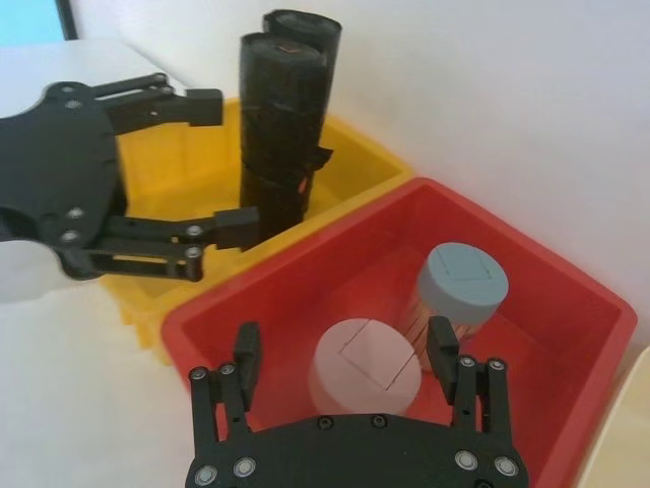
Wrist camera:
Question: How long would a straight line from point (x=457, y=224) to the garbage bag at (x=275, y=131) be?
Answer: I'd say 162 millimetres.

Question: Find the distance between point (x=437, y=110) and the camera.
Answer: 320 millimetres or so.

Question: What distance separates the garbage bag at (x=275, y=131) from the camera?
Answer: 239 millimetres from the camera.

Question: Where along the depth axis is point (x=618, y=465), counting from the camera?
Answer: The depth is 240 millimetres.

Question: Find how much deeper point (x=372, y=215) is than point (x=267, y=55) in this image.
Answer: Something like 69 millimetres.

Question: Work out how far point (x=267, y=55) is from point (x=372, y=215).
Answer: It's about 124 millimetres.

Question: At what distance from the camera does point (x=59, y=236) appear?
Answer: Looks like 140 millimetres.

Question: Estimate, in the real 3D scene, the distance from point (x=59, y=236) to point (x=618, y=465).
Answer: roughly 320 millimetres

